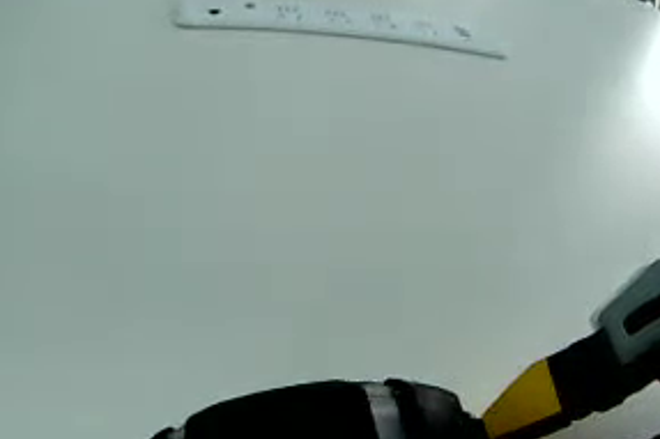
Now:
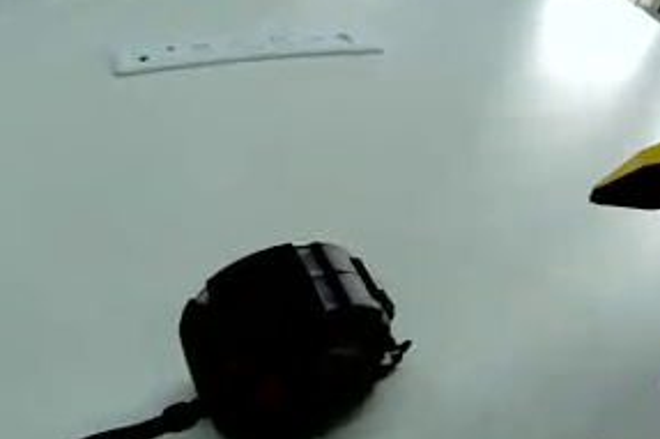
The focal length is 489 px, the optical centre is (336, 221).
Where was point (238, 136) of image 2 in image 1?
[304, 125]
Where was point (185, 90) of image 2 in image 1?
[253, 57]
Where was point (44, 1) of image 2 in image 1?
out of view
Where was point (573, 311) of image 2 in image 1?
out of view
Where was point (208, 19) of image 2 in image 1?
out of view
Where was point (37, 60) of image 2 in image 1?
out of view
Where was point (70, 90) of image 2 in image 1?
[118, 35]
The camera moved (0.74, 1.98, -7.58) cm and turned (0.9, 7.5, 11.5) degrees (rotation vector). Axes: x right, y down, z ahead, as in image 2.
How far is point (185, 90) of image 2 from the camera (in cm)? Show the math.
Match in image 1: (253, 57)
Lens distortion: too large to triangulate
Depth ~ 38.7 cm
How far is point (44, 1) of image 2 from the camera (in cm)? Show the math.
Match in image 1: out of view, so can't triangulate
Depth ~ 49.9 cm
